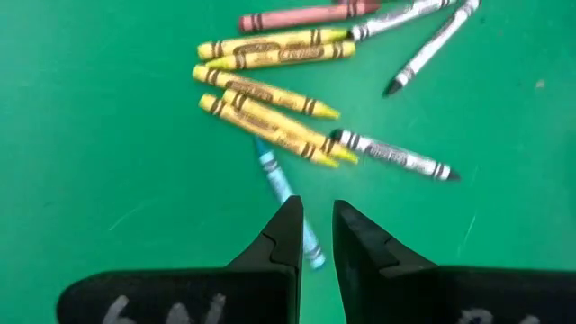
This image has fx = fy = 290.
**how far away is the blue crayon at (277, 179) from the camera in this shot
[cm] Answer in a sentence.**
The distance between the lens and the blue crayon at (277, 179) is 17.3 centimeters.

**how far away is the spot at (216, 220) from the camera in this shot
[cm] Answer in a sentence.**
The distance between the lens and the spot at (216, 220) is 17.0 centimeters.

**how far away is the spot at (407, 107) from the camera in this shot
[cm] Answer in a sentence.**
The distance between the lens and the spot at (407, 107) is 19.1 centimeters.

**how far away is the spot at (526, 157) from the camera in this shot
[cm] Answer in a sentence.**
The distance between the lens and the spot at (526, 157) is 20.3 centimeters.

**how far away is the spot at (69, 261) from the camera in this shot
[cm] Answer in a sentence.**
The distance between the lens and the spot at (69, 261) is 15.5 centimeters.

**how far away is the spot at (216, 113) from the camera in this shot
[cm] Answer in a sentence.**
The distance between the lens and the spot at (216, 113) is 17.2 centimeters.

